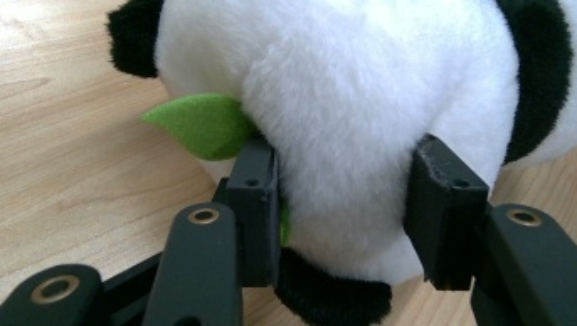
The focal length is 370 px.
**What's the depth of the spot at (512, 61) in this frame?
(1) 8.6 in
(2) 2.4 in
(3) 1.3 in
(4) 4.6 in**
(4)

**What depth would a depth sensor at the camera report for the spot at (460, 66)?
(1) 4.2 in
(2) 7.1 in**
(1)

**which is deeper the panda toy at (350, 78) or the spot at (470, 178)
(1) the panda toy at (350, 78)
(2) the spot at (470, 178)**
(1)

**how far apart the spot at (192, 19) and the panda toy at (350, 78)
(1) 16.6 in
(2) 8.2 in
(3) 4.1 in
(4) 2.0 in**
(4)

